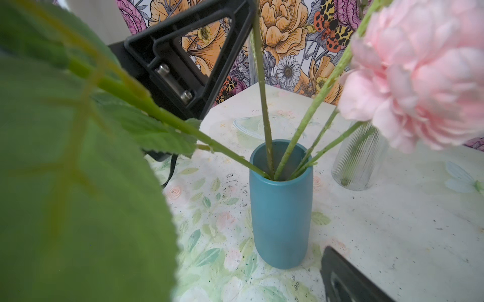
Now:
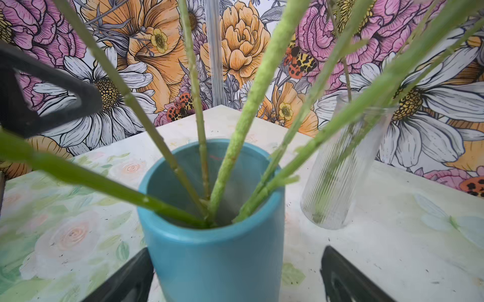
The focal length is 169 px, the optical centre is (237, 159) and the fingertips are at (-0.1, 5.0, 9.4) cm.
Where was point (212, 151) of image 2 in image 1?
[274, 147]
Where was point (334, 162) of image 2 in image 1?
[360, 139]
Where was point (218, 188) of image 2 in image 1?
[281, 166]
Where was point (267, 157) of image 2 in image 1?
[305, 151]
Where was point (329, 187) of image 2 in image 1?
[356, 158]
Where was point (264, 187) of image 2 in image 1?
[303, 165]
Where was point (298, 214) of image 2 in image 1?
[329, 179]
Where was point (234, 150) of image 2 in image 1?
[290, 150]
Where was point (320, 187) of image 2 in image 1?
[348, 159]
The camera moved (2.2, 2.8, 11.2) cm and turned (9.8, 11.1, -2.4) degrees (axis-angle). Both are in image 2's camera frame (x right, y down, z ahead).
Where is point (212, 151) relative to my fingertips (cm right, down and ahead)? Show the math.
In image 1: (274, 147)
Lens distortion: small
Corrected for the turn = (274, 147) rotated by (-9.8, -11.1, 2.4) degrees = (241, 177)
Shift in x = 241 - 212 = 29 px
Pixels from centre = 241 - 237 = 4 px
Depth = (focal length · move right - pixels from centre · move ahead) / shift = (169 · 2.2 - 4 · 11.2) / 29 = (371.8 - 44.8) / 29 = 327 / 29 = 11.3 cm
Right of the camera = (x - centre x) · depth / focal length = (212 - 237) · 11.3 / 169 = -1.7 cm
Down from the camera = (y - centre y) · depth / focal length = (151 - 159) · 11.3 / 169 = -0.5 cm
Offset = (right, down, depth) - fingertips = (-1.7, -0.5, 11.3) - (-0.1, 5.0, 9.4) = (-1.6, -5.5, 1.9) cm
Would the fingertips close on that exact spot? no
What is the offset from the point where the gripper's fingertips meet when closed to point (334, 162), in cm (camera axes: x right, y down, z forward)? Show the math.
In image 1: (360, 139)
Lens distortion: small
Corrected for the turn = (360, 139) rotated by (-9.8, -11.1, 2.4) degrees = (315, 173)
Shift in x = 315 - 334 = -19 px
Pixels from centre = 315 - 237 = 78 px
Depth = (focal length · move right - pixels from centre · move ahead) / shift = (169 · 2.2 - 78 · 11.2) / (-19) = (371.8 - 873.6) / (-19) = -501.8 / (-19) = 26.4 cm
Right of the camera = (x - centre x) · depth / focal length = (334 - 237) · 26.4 / 169 = 15.2 cm
Down from the camera = (y - centre y) · depth / focal length = (162 - 159) · 26.4 / 169 = 0.5 cm
Offset = (right, down, depth) - fingertips = (15.2, 0.5, 26.4) - (-0.1, 5.0, 9.4) = (15.3, -4.5, 17.0) cm
Would the fingertips close on that exact spot? no
